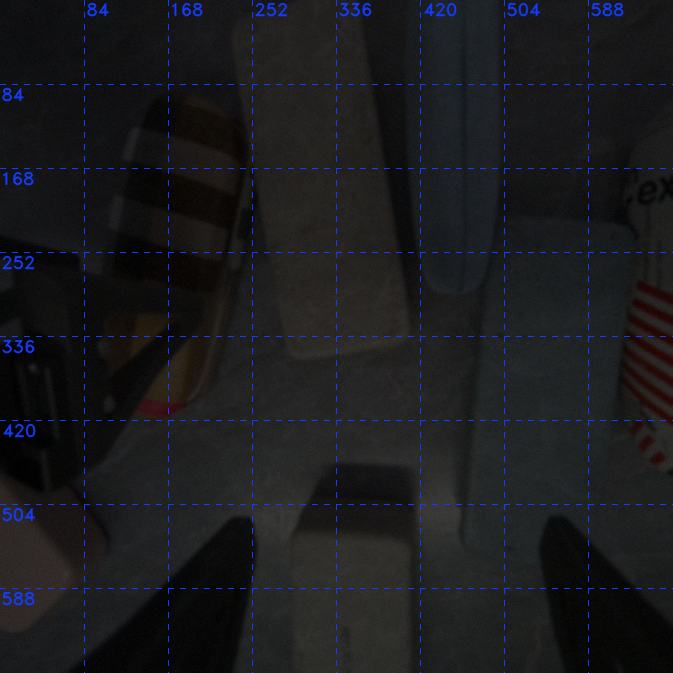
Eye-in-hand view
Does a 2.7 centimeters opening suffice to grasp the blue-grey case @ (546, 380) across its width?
No

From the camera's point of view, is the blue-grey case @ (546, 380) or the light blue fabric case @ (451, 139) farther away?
blue-grey case

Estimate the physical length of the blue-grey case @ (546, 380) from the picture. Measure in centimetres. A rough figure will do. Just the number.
16

